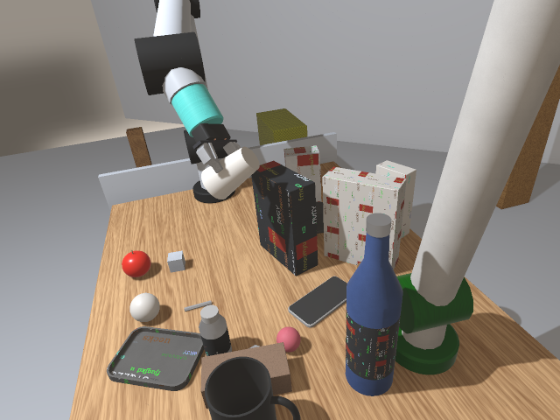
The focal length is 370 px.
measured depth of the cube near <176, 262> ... 87.0cm
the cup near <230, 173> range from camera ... 67.8cm
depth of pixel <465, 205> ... 42.5cm
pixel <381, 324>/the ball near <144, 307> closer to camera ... pixel <381, 324>
